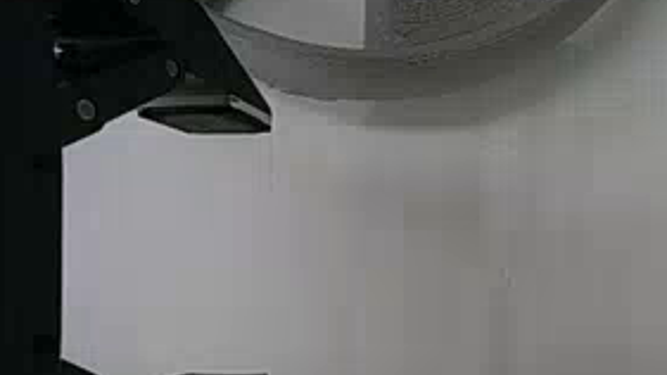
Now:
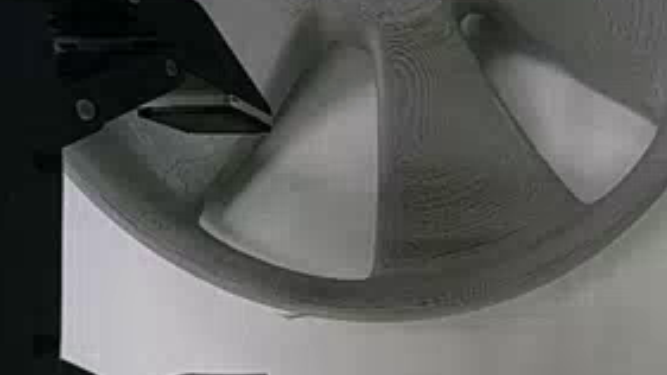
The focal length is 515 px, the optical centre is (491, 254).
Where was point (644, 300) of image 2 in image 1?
[608, 101]
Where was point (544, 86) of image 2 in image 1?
out of view
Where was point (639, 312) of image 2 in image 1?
[604, 112]
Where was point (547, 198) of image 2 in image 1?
out of view
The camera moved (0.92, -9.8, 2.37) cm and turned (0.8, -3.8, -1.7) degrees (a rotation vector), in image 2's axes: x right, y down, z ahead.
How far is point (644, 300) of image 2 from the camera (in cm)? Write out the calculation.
In image 1: (608, 101)
Lens distortion: small
Without the rotation = (608, 101) rotated by (-0.8, 3.8, 1.7) degrees = (648, 110)
Shift in y = 110 - 300 = -190 px
Pixels from centre = 110 - 254 = -144 px
Depth = (focal length * move down - pixels from centre * move ahead) / shift = (515 * (-9.8) - (-144) * 2.37) / (-190) = (-5047 - (-341.28)) / (-190) = -4705.72 / (-190) = 24.8 cm
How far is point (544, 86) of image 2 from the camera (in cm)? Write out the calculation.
In image 1: out of view, so can't triangulate
Estimated depth: about 24.0 cm
